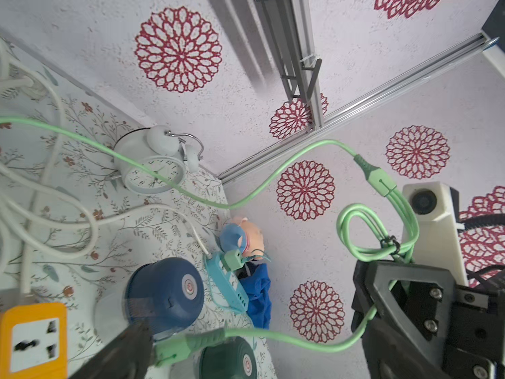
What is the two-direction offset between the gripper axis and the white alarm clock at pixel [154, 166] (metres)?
In the gripper's own frame, pointing the fingers straight at the white alarm clock at pixel [154, 166] calls for a shift of 0.171 m left and 0.027 m down.
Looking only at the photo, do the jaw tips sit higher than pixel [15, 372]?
Yes.
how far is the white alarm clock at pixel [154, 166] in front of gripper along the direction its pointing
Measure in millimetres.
282 mm forward.
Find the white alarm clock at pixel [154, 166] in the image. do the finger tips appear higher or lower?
In the image, the finger tips appear lower than the white alarm clock at pixel [154, 166].
